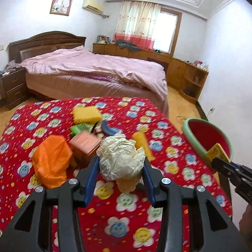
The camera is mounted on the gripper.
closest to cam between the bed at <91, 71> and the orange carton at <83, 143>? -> Comparing the bed at <91, 71> and the orange carton at <83, 143>, the smaller distance from the camera belongs to the orange carton.
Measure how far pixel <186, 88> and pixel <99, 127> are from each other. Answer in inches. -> A string stretched from pixel <186, 88> to pixel <99, 127> would measure 111.8 inches.
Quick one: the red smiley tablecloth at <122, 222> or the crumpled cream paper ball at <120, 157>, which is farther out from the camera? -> Between the crumpled cream paper ball at <120, 157> and the red smiley tablecloth at <122, 222>, the object deeper in the scene is the red smiley tablecloth.
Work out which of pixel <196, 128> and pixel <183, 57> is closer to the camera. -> Of pixel <196, 128> and pixel <183, 57>, nearest the camera position is pixel <196, 128>.
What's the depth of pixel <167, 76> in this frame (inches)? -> Seen from the camera, pixel <167, 76> lies at a depth of 113.3 inches.
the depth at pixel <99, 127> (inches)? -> The distance between the lens and pixel <99, 127> is 12.3 inches.
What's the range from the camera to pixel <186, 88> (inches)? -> Pixel <186, 88> is at a depth of 99.5 inches.
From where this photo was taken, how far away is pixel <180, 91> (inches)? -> The estimated depth of pixel <180, 91> from the camera is 100.5 inches.
